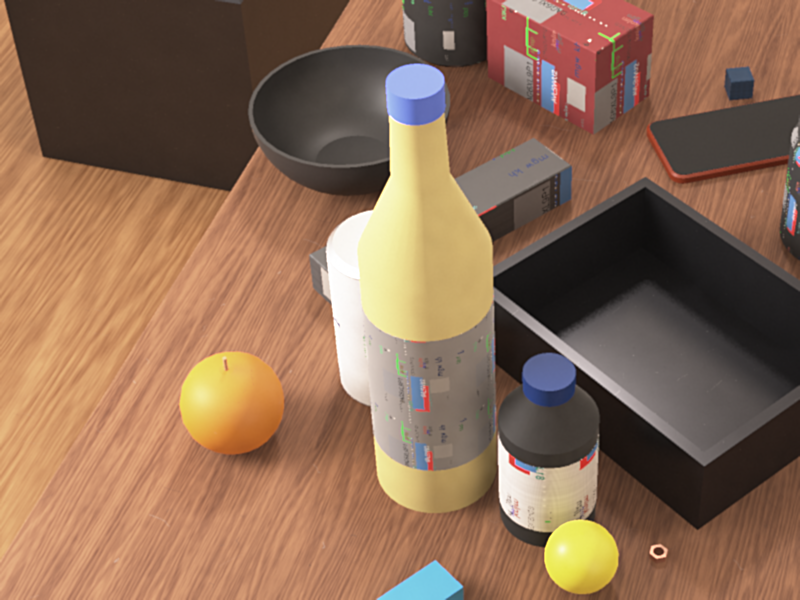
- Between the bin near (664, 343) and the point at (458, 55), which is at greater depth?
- the point at (458, 55)
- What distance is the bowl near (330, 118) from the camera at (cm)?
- 134cm
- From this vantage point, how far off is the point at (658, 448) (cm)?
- 103cm
